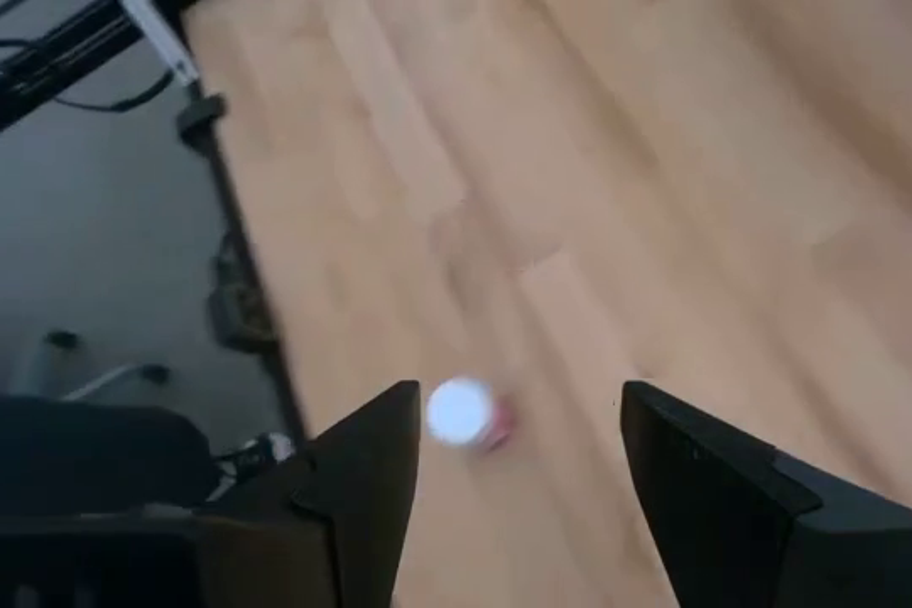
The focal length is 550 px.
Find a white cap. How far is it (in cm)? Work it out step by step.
Location: (463, 402)
Endpoints: (460, 377), (460, 445)
Size in the image = 445 - 377 = 68 px
Real size: about 3.9 cm
Depth = focal length * real size / size in the image = 550 * 3.9 / 68 = 31.5 cm
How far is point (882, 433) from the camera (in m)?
0.326
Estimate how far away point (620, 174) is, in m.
0.420
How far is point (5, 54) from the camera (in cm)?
66.1
